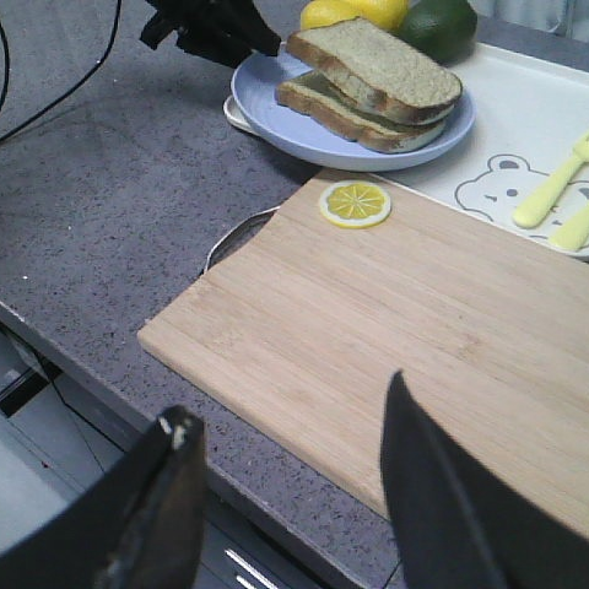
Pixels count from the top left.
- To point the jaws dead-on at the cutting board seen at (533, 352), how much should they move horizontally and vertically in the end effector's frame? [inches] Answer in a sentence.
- To center the cutting board seen at (533, 352) on the tool axis, the gripper moves 6.2 inches right and 4.3 inches down.
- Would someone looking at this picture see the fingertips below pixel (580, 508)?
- No.
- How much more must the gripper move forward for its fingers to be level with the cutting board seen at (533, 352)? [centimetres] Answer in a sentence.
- The approach-axis offset between the TCP and the cutting board seen at (533, 352) is 25.0 centimetres.
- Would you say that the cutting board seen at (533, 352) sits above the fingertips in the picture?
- Yes.
